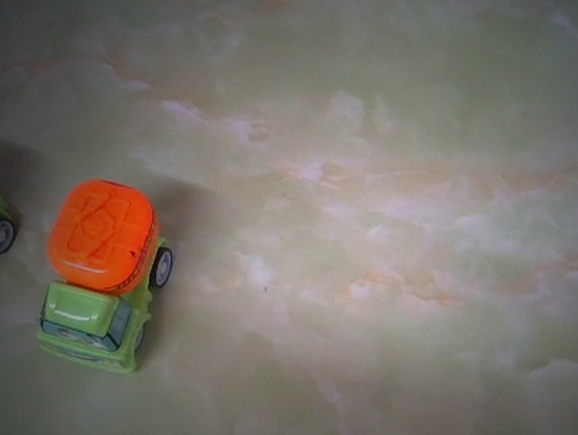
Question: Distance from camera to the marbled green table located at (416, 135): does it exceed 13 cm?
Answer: Yes.

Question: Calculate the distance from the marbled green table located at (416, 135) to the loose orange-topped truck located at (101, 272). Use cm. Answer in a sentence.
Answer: The vector from the marbled green table located at (416, 135) to the loose orange-topped truck located at (101, 272) has a length of 11.4 cm.

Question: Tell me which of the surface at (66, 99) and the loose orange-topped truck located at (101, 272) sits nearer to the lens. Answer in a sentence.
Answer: Of the surface at (66, 99) and the loose orange-topped truck located at (101, 272), nearest the camera position is the loose orange-topped truck located at (101, 272).

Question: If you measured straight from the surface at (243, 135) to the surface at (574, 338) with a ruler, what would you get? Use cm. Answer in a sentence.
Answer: The surface at (574, 338) lies at a distance from the surface at (243, 135) of about 12.4 cm.

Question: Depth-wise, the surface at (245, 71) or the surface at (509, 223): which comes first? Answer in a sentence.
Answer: Looking at the surface at (245, 71) and the surface at (509, 223), the camera sits closer to the surface at (509, 223).

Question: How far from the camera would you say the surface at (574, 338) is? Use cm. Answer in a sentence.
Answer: From the viewpoint of this photo, the surface at (574, 338) is 16.5 cm away.

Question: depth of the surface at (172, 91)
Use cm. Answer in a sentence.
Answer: The camera sees the surface at (172, 91) at a depth of 20.8 cm.

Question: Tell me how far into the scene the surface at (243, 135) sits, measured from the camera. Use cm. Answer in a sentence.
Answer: Along the camera's viewing axis, the surface at (243, 135) is 19.8 cm out.

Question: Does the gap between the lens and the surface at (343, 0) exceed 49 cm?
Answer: No.

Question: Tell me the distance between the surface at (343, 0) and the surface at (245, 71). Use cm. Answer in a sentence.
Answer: The surface at (245, 71) lies at a distance from the surface at (343, 0) of about 4.8 cm.

